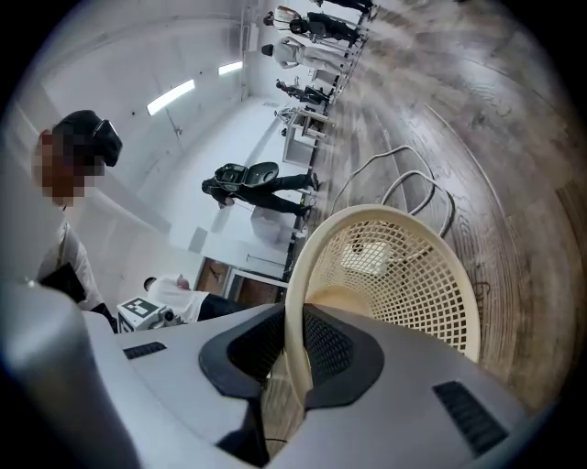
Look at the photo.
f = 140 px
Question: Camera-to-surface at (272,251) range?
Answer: 7.2 ft

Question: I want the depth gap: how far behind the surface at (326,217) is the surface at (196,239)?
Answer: 2.9 ft

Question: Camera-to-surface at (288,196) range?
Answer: 9.1 ft

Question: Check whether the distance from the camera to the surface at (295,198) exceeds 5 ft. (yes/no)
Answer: yes

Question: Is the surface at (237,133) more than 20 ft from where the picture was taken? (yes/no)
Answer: no

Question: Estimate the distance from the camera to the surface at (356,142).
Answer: 2.4 ft

